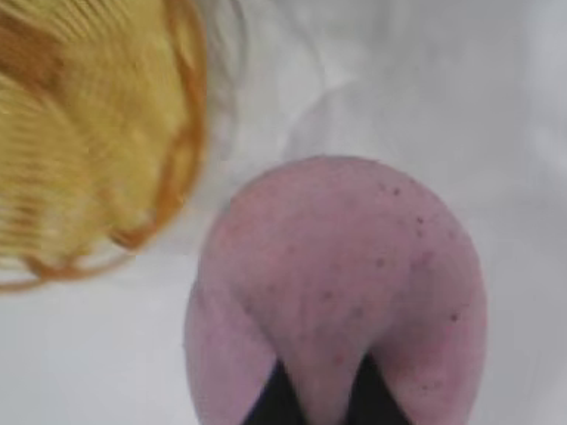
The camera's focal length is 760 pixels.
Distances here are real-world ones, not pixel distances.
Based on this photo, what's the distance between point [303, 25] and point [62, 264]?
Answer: Approximately 93 mm.
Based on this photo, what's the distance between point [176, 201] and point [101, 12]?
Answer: Approximately 54 mm.
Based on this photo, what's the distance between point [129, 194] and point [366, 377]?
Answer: Approximately 115 mm.
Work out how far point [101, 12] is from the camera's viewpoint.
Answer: Approximately 203 mm.
